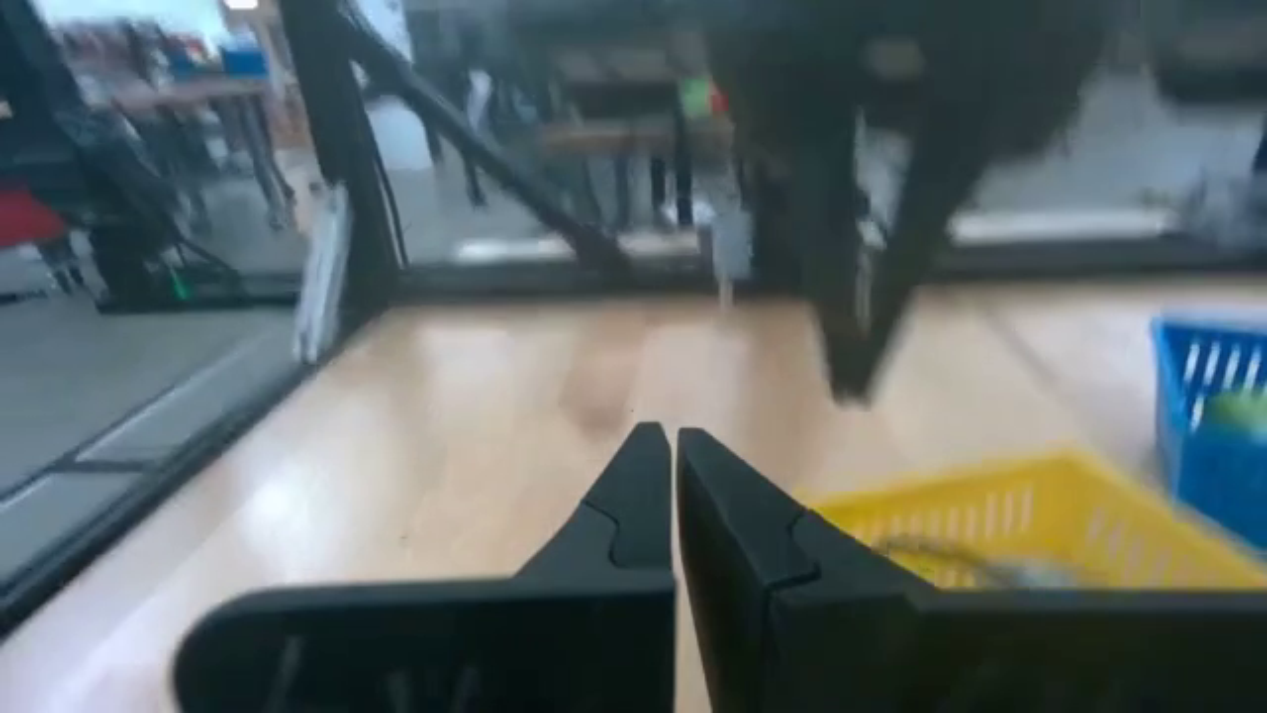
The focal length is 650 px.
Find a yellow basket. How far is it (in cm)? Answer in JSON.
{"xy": [1050, 511], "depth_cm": 21.8}
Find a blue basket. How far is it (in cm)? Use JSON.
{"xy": [1212, 355], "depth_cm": 29.6}
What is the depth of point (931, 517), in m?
0.21
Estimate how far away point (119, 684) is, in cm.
22.8
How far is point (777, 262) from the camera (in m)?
0.53
